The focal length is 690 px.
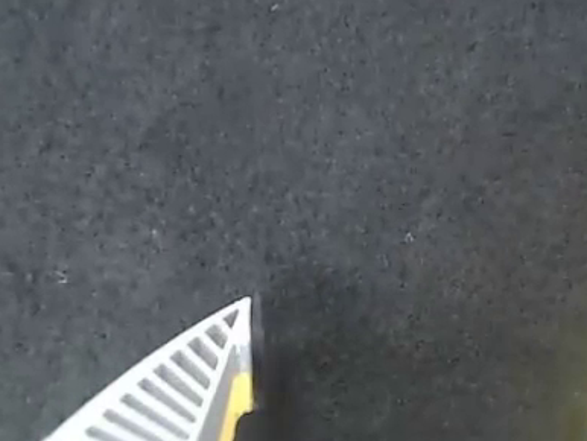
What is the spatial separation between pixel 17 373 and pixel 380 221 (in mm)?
77

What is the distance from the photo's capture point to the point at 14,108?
139 mm

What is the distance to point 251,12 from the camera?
0.145 metres

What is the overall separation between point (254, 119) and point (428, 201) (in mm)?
40

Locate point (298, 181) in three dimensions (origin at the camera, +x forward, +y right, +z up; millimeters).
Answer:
(142, 1, 8)

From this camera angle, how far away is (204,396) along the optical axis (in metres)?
0.103

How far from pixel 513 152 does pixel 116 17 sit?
0.287 ft

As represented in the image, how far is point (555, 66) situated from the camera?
0.149m

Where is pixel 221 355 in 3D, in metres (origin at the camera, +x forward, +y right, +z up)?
(0.112, -0.012, -0.022)

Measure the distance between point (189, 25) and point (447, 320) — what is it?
81 mm

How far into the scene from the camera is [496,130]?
0.481 feet

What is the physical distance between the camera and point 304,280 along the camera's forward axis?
14.1 cm

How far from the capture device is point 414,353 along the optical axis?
0.141m

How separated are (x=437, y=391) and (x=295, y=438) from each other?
0.030 metres

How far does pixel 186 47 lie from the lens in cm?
14.3

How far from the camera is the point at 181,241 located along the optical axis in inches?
5.48

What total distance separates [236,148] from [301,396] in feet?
0.170

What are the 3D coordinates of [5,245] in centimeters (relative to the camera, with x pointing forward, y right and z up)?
(13.6, -5.6, -0.5)
